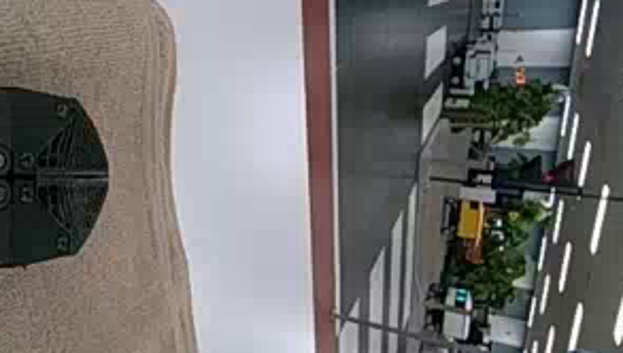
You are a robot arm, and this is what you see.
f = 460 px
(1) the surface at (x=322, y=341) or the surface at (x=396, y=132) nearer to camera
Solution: surface at (x=322, y=341)
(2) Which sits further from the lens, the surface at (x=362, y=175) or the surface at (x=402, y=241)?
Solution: surface at (x=402, y=241)
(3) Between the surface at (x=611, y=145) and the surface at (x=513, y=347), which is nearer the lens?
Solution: surface at (x=611, y=145)
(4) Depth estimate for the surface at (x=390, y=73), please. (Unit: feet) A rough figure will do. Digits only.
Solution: 15
